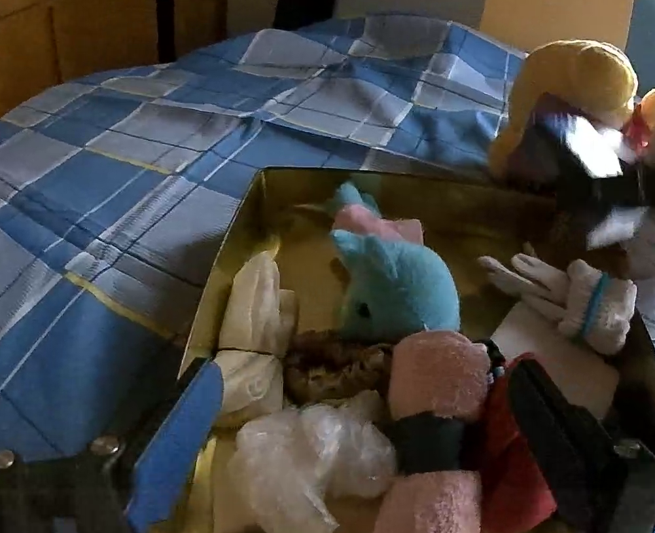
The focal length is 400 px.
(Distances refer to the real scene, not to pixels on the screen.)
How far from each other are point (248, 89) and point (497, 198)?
1.343ft

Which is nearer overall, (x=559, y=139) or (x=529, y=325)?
(x=559, y=139)

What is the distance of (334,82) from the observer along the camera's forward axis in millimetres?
557

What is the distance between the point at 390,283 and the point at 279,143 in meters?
0.278

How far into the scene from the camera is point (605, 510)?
51 mm

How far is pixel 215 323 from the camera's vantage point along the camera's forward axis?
230 millimetres

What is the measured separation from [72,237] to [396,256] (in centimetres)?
28.9

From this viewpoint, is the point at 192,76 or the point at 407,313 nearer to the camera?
the point at 407,313

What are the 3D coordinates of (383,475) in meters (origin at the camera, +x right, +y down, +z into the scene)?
(0.024, 0.097, 0.166)

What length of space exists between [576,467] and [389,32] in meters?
0.804

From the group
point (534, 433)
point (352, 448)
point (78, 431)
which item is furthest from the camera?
point (78, 431)

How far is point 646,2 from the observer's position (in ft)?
1.969

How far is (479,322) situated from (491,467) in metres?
0.132

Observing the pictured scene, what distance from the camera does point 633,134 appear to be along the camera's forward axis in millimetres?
280

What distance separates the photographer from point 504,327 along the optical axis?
0.243 meters

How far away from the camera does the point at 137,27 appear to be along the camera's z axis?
85.9 centimetres

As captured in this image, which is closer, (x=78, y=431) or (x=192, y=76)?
(x=78, y=431)

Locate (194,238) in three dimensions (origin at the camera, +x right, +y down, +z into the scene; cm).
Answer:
(-11.1, -2.2, 32.3)

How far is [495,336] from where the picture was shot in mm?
239

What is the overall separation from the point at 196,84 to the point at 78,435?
0.537m

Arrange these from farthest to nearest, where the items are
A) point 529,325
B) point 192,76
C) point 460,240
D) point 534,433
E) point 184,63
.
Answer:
point 184,63 > point 192,76 > point 460,240 > point 529,325 > point 534,433

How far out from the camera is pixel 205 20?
112.6 centimetres

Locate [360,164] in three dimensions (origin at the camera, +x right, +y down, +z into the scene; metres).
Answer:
(0.033, -0.105, 0.407)
